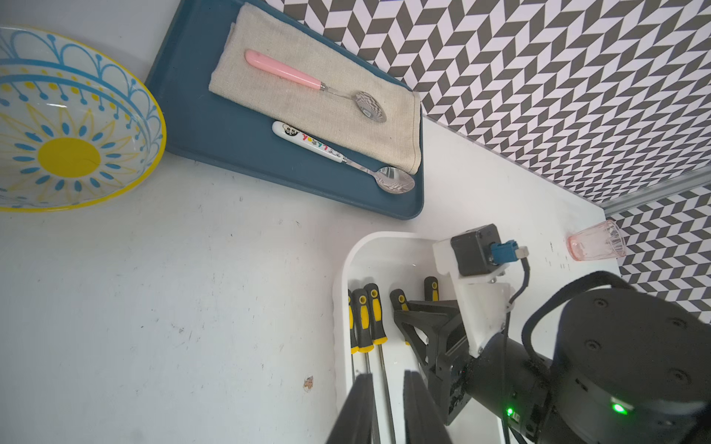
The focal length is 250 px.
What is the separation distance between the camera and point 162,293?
216 mm

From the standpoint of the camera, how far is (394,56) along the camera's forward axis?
0.378 meters

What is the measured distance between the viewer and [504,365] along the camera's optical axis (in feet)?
0.601

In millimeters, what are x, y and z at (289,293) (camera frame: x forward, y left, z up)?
(264, 86, -60)

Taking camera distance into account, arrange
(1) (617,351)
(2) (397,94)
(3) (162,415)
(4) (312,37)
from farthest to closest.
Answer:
(2) (397,94) → (4) (312,37) → (3) (162,415) → (1) (617,351)

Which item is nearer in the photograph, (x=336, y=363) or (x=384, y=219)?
(x=336, y=363)

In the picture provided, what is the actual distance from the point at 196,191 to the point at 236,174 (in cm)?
4.2

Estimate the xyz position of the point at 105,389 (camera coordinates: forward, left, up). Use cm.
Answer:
(18.6, 20.0, -10.9)

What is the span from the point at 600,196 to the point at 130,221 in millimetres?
1007

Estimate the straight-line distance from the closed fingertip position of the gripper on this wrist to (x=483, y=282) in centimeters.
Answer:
13.4

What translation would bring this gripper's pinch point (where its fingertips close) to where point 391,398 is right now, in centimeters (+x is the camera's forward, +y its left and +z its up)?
(18.4, -2.3, -12.3)

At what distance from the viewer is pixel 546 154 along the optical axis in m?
0.564

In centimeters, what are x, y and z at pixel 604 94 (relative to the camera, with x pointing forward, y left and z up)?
(43.0, -40.6, 22.9)

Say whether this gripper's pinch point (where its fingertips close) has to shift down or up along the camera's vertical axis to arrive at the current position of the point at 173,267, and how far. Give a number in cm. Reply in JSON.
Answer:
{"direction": "up", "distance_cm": 2.2}

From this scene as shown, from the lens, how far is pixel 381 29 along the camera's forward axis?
34.5 cm

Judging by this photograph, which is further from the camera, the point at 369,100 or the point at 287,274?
the point at 369,100

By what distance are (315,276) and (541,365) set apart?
21.6cm

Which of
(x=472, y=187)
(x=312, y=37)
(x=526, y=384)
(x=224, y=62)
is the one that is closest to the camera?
(x=526, y=384)

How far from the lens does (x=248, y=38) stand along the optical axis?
30.6cm

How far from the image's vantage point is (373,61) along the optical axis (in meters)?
0.384

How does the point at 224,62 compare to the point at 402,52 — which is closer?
the point at 224,62

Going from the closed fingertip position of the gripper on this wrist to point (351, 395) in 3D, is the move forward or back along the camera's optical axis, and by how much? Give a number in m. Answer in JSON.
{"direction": "back", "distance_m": 0.018}

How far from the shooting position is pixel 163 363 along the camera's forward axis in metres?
0.204

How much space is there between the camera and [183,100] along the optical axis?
0.266 metres

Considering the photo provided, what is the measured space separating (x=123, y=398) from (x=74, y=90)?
0.242 m

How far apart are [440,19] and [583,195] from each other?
655mm
